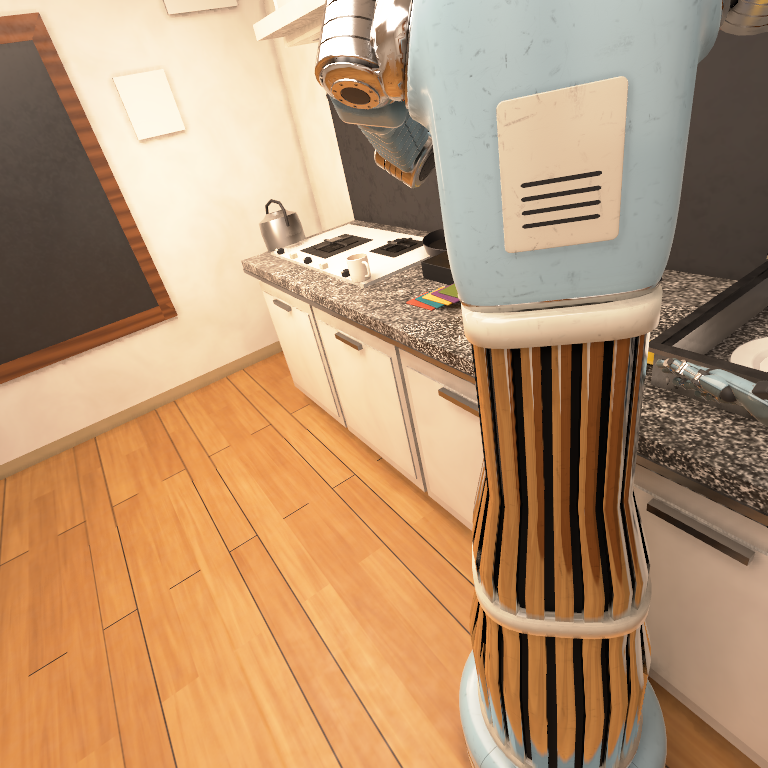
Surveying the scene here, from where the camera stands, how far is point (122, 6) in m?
2.464

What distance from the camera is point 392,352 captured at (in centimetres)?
164.5

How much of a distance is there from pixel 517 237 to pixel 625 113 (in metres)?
0.133

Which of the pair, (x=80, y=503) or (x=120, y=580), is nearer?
(x=120, y=580)

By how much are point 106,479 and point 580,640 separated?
266.1cm

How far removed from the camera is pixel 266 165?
3127 millimetres

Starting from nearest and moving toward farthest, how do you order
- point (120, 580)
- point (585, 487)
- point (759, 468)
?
point (585, 487)
point (759, 468)
point (120, 580)

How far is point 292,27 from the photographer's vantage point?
6.670ft

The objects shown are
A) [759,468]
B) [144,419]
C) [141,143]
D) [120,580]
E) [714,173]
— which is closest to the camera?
[759,468]

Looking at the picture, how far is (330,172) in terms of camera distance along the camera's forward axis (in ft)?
9.979

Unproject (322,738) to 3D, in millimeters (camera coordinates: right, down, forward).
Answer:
(-178, 1025, 1382)

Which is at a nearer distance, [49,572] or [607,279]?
[607,279]

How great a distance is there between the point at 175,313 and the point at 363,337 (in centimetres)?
185.8

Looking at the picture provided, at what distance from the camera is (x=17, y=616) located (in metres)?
1.979

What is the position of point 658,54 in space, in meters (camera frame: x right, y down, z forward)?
(0.224, -0.269, 0.390)

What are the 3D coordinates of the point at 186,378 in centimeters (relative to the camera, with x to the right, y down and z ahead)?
(-136.8, -3.8, 331.0)

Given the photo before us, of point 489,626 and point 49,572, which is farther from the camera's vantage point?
point 49,572

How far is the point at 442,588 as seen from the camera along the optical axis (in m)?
1.710

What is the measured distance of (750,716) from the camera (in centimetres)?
101.2

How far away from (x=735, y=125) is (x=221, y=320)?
2925mm

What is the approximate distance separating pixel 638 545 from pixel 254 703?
4.457 feet

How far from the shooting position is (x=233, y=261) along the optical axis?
3218 millimetres

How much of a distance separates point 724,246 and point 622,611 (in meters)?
1.092
